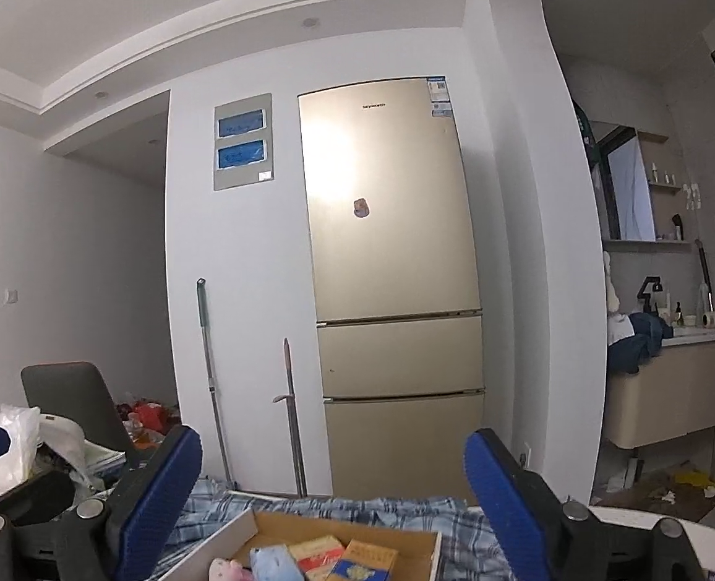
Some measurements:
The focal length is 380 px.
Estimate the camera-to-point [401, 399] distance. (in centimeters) 117 centimetres
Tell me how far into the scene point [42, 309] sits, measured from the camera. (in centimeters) 205 centimetres
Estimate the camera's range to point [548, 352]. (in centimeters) 120 centimetres
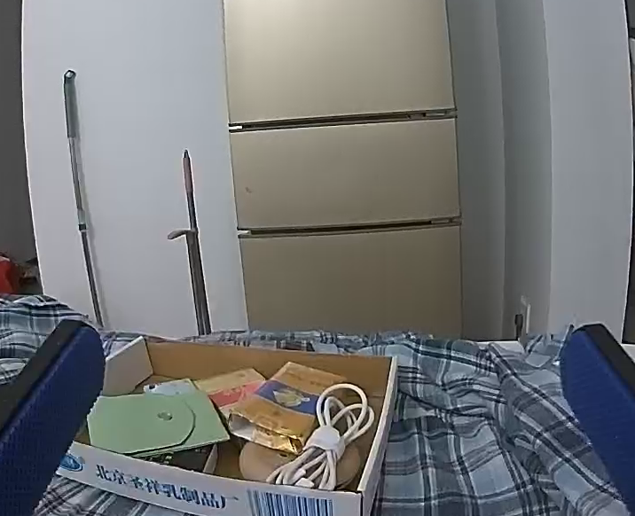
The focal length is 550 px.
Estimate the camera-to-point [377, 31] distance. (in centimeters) 114 centimetres
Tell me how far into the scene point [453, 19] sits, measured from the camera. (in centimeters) 160 centimetres
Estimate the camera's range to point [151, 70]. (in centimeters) 170 centimetres
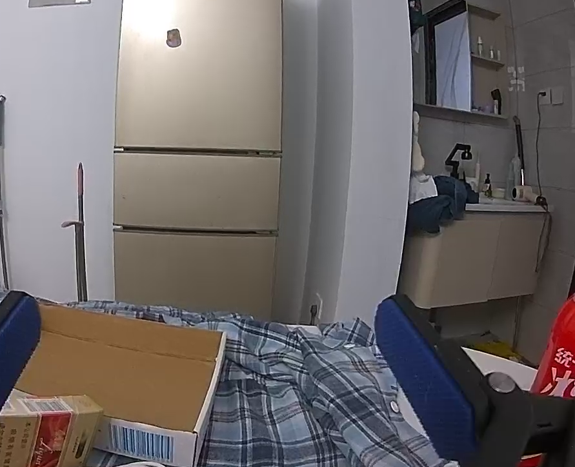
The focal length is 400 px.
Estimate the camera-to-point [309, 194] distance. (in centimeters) 180 centimetres
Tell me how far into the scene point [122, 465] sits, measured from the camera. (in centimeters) 23 centimetres
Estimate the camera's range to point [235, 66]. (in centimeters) 114 centimetres
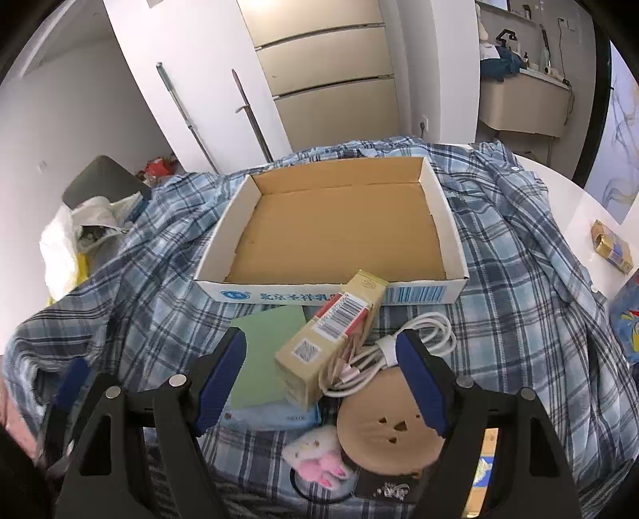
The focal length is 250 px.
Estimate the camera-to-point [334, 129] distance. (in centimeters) 98 centimetres
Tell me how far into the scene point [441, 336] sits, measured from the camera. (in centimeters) 17 centimetres
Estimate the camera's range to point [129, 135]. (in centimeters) 203 centimetres
